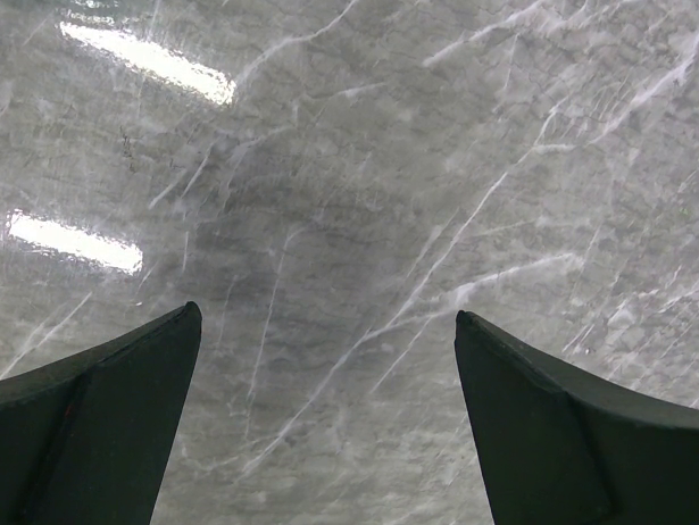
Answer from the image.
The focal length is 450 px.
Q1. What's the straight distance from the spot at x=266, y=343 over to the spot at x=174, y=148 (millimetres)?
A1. 109 millimetres.

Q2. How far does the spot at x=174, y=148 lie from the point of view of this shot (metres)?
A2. 0.199 metres.

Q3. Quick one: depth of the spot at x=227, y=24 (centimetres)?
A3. 19.2 centimetres.

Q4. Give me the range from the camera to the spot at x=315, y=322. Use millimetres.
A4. 244 millimetres.

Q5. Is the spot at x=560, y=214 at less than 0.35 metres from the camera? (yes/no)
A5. Yes.

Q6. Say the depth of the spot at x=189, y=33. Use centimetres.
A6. 18.8 centimetres.

